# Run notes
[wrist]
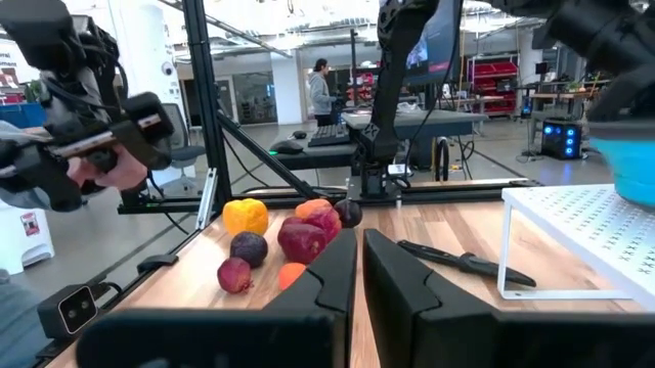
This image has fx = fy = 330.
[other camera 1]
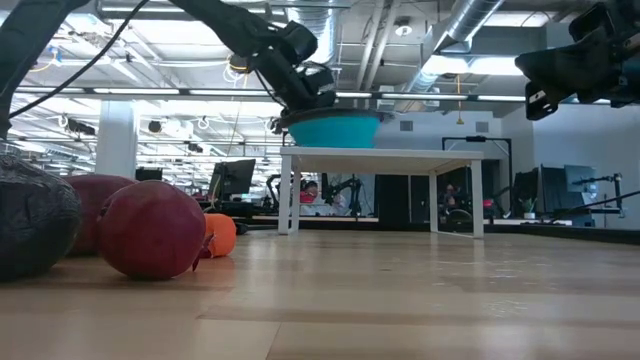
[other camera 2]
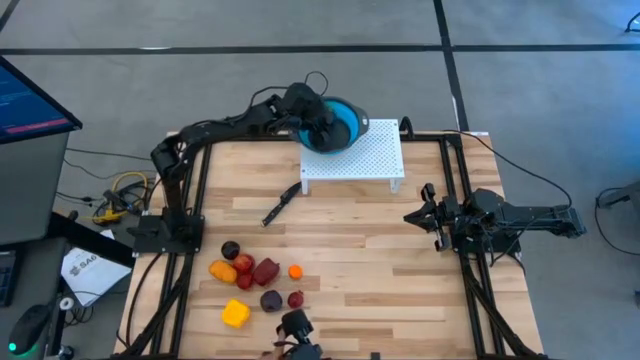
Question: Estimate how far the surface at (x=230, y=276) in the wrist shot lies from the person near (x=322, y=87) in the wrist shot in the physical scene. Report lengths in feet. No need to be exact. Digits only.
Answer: 14

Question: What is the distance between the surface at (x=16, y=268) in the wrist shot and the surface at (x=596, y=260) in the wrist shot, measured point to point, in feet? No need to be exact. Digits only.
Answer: 11

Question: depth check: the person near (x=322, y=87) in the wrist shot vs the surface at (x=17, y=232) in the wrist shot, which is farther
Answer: person near (x=322, y=87) in the wrist shot

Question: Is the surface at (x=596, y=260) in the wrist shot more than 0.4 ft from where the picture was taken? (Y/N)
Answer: Y.

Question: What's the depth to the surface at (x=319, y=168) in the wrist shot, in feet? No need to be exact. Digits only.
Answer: 4

